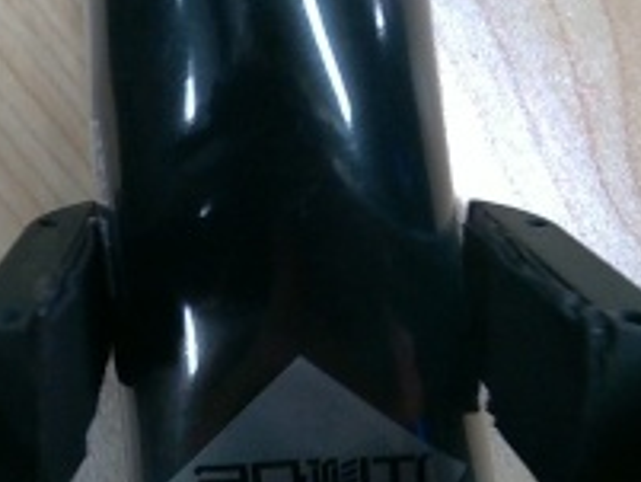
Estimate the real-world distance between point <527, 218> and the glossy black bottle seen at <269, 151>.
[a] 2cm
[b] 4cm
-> [b] 4cm
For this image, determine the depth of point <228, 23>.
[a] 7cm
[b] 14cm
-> [a] 7cm
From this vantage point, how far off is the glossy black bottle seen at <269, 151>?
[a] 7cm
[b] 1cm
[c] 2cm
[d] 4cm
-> [a] 7cm
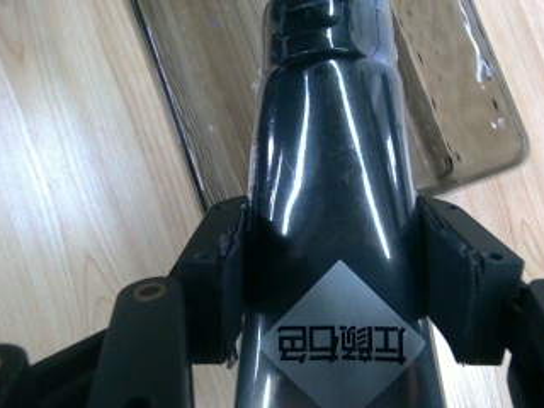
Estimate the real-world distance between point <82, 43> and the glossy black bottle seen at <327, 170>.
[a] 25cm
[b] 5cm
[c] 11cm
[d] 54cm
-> [a] 25cm
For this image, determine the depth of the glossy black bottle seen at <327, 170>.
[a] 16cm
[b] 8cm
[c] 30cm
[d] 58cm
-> [b] 8cm
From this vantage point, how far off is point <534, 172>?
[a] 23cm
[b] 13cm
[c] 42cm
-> [a] 23cm
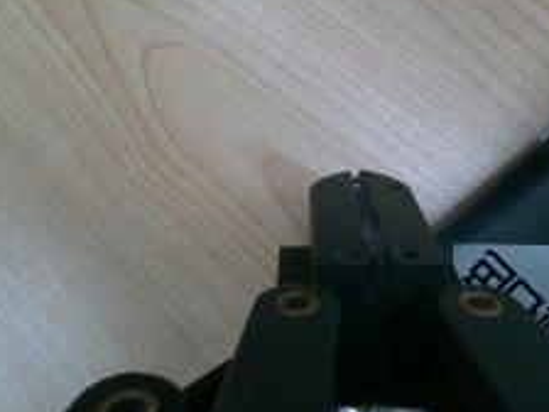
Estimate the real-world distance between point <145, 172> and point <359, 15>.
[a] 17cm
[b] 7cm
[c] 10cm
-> [b] 7cm
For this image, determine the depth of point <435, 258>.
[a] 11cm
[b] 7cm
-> [b] 7cm
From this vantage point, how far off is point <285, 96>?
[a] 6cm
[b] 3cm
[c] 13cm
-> [c] 13cm
